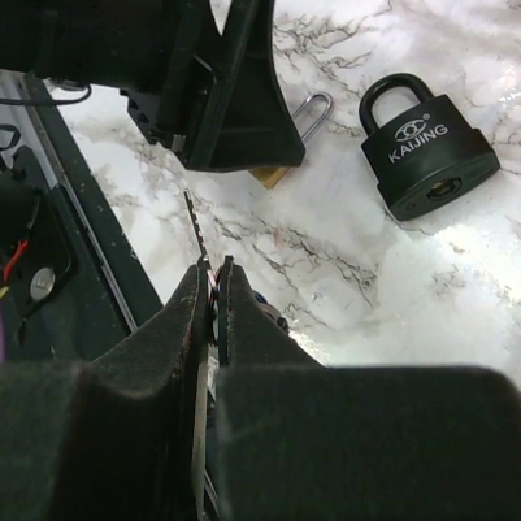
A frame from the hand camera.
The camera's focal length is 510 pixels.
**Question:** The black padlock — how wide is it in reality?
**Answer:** About 2.0 inches.

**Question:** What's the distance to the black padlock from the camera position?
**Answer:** About 9.9 inches.

